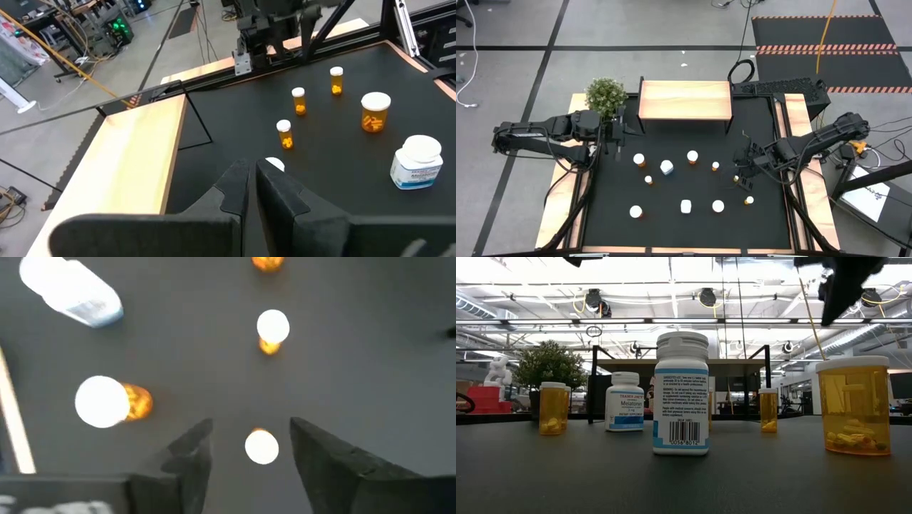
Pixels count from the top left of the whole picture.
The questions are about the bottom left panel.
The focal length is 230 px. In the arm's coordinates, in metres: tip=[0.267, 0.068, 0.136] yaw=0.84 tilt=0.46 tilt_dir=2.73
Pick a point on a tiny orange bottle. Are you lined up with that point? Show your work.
Tiny orange bottle: at (261, 446)
Where the gripper would land: (258, 413)
Offset right in the image ≈ 0.004 m
Offset up in the image ≈ -0.026 m
Image right, in the arm's axes = (cos(yaw), sin(yaw)) = (cos(0.84), sin(0.84)) = (0.667, 0.745)
Image up, in the arm's axes = (-sin(yaw), cos(yaw)) = (-0.745, 0.667)
Move = offset right × image right + offset up × image up = 0.004 × (0.667, 0.745) + (-0.026) × (-0.745, 0.667) = (0.022, -0.014) m
Goal = tip + move = (0.267, 0.068) + (0.022, -0.014) = (0.289, 0.054) m
Length of the move = √(0.022² + (-0.014)²) = 0.026 m
Lined up (within 0.02 m)? 0.026 ≥ 0.02, so no
